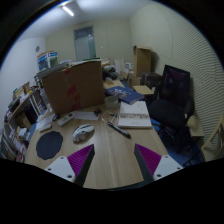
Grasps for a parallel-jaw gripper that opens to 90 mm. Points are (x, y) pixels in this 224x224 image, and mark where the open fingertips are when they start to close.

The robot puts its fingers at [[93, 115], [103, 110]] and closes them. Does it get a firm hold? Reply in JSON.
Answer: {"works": true}

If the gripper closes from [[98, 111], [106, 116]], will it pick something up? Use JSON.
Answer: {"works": false, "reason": "finger_hits_object"}

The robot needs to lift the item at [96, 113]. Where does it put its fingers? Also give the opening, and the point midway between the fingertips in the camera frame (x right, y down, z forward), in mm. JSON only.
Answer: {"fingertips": [[92, 113], [103, 111]], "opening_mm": 69, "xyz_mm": [-92, 4, 560]}

